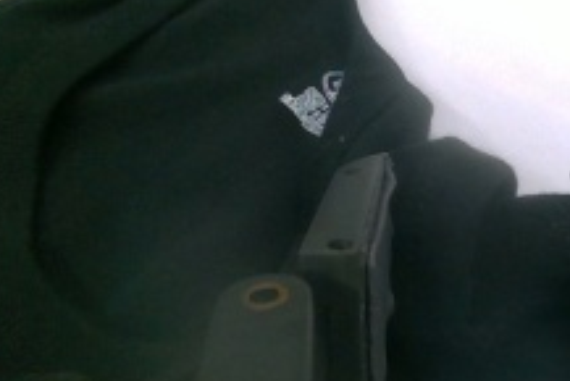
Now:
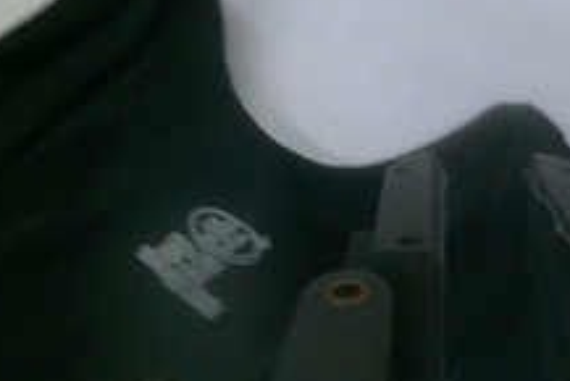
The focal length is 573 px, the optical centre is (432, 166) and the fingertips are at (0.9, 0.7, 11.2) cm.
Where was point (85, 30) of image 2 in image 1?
out of view
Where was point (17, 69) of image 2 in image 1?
out of view
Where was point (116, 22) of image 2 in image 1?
out of view
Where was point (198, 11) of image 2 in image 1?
out of view
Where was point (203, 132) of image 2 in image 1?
[324, 15]
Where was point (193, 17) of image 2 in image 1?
out of view
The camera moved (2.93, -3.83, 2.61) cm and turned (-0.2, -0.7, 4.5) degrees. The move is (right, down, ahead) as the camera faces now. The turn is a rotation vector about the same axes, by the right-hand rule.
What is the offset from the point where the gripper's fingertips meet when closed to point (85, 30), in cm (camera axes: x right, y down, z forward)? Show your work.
Match in image 1: out of view, so can't triangulate
Depth by eye ~ 17.9 cm
Right of the camera ~ -11.0 cm
Down from the camera ~ -4.3 cm
From the fingertips = (right, down, depth) - fingertips = (-11.0, -4.3, 17.9) - (0.9, 0.7, 11.2) = (-11.9, -5.0, 6.7) cm
Between the fingers? no
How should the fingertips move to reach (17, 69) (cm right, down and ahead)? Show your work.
Match in image 1: out of view, so can't triangulate
Depth by eye ~ 17.1 cm
Right of the camera = (x - centre x) * depth / focal length = (17 - 432) * 17.1 / 573 = -12.4 cm
Down from the camera = (y - centre y) * depth / focal length = (69 - 166) * 17.1 / 573 = -2.9 cm
From the fingertips = (right, down, depth) - fingertips = (-12.4, -2.9, 17.1) - (0.9, 0.7, 11.2) = (-13.3, -3.6, 5.9) cm
Between the fingers? no
